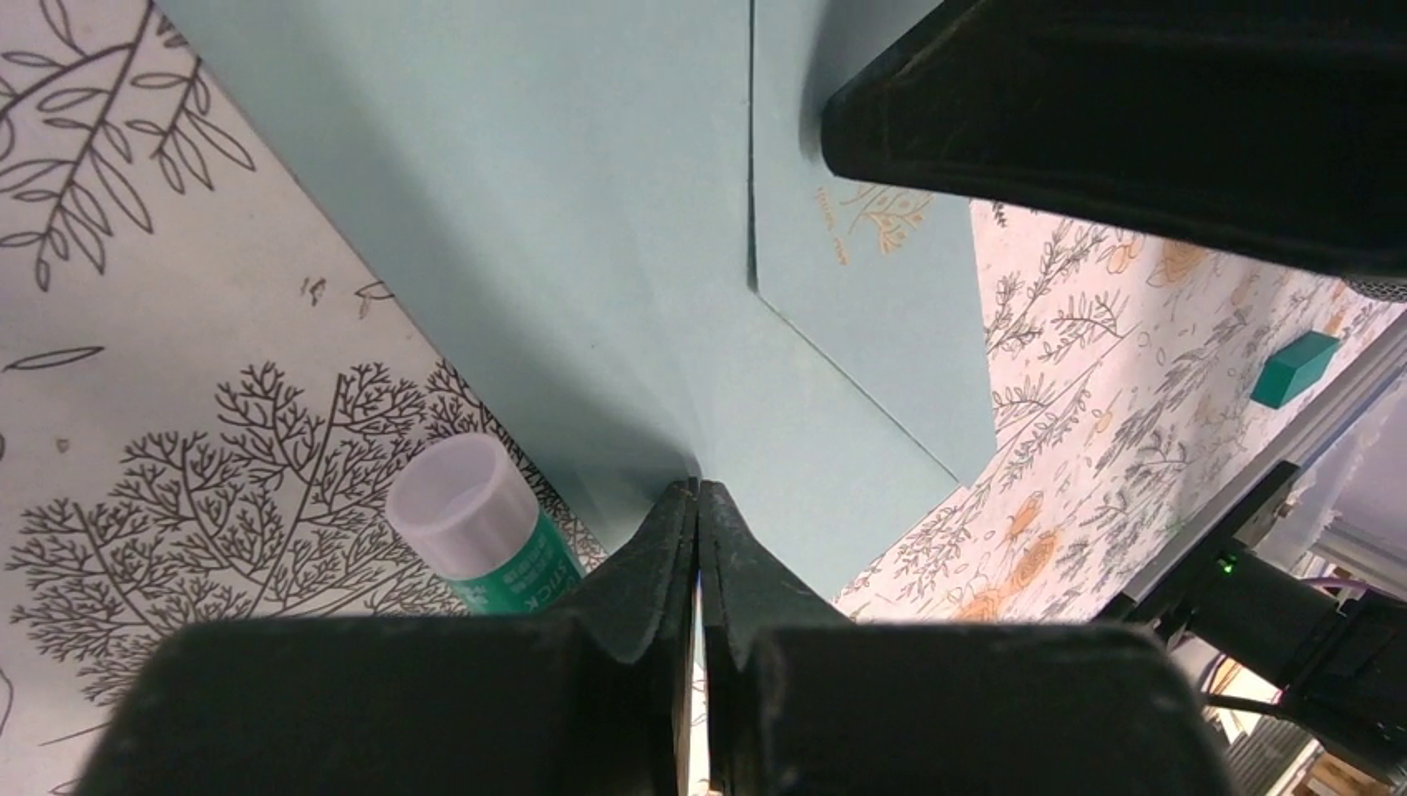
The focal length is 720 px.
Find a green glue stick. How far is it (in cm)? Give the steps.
Position in the image: (467, 514)
Edge pixels: (428, 566), (533, 496)
Apparent span = sqrt((533 - 428)^2 + (566 - 496)^2) = 126 px
Physical span ≈ 1.8 cm
Distance = focal length * physical span / apparent span = 720 * 1.8 / 126 = 10.3 cm
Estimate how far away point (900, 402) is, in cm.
18.4
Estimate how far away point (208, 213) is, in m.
0.084
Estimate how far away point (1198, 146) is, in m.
0.094
